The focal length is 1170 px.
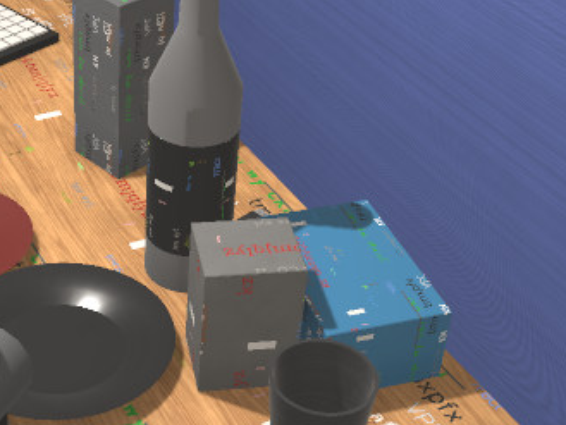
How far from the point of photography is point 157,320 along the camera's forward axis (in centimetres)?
95.5

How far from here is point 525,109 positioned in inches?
46.06

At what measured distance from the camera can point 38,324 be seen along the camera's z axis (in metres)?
0.953

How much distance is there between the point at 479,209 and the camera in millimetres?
1274

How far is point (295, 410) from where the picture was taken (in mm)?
761

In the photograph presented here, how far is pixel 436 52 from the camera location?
1.270 meters

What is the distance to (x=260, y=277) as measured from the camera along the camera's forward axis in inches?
33.77

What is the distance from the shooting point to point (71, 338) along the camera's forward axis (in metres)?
0.944
